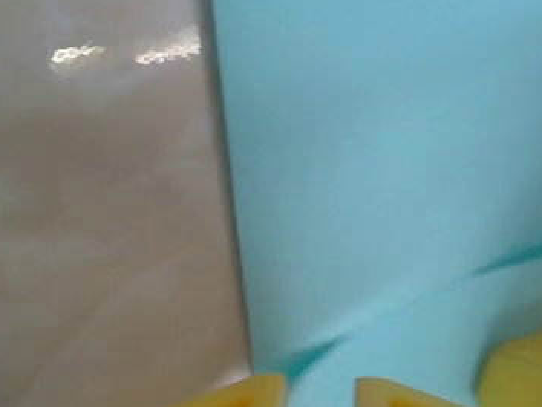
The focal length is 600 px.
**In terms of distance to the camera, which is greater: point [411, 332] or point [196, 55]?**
point [411, 332]

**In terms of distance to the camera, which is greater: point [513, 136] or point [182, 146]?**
point [513, 136]

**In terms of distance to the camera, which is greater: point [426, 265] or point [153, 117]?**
point [426, 265]

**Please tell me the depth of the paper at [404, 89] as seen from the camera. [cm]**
10.7

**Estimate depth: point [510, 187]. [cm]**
12.6

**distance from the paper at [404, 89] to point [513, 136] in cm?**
3.2

